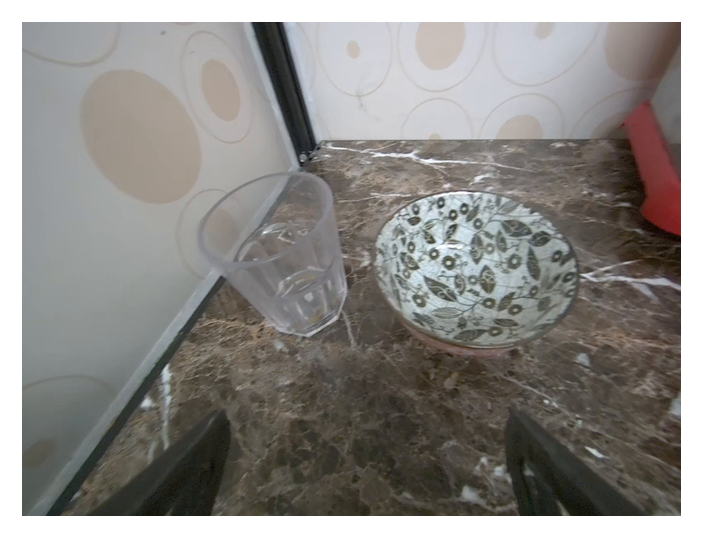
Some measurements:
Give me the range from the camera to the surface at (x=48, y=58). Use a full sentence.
Judging by eye, the surface at (x=48, y=58) is 20.3 cm from the camera.
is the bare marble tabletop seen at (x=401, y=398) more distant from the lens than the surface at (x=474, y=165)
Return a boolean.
false
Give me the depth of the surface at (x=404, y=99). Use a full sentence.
The distance between the lens and the surface at (x=404, y=99) is 38.8 cm.
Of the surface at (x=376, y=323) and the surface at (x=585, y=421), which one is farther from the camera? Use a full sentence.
As for the surface at (x=585, y=421) and the surface at (x=376, y=323), the farther away is the surface at (x=376, y=323).
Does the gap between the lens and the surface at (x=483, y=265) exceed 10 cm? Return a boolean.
true
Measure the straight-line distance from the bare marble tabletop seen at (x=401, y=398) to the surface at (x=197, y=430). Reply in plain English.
Straight-line distance, the bare marble tabletop seen at (x=401, y=398) to the surface at (x=197, y=430): 12.4 cm.
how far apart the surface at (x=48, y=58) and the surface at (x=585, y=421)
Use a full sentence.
Going straight from the surface at (x=48, y=58) to the surface at (x=585, y=421) covers 40.8 cm.
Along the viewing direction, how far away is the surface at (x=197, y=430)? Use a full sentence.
The surface at (x=197, y=430) sits 8.5 cm from the camera.
